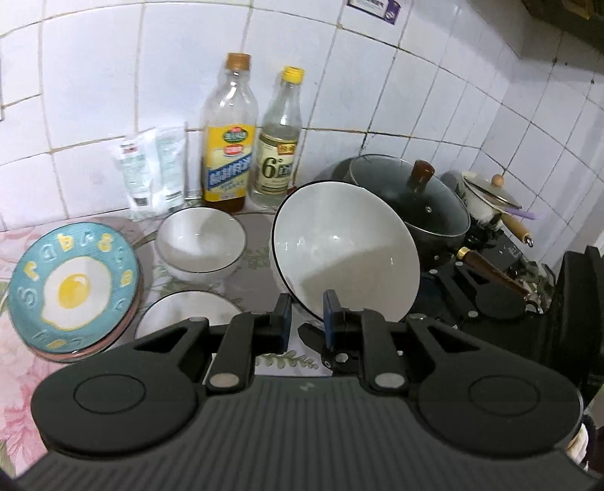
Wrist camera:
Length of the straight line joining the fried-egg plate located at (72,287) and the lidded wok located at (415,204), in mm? 521mm
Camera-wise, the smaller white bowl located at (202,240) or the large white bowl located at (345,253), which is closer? the large white bowl
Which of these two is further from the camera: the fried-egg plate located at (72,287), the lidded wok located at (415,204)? the lidded wok
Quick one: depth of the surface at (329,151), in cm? 57.5cm
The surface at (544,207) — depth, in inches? 27.5in
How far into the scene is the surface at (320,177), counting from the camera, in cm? 61.5cm
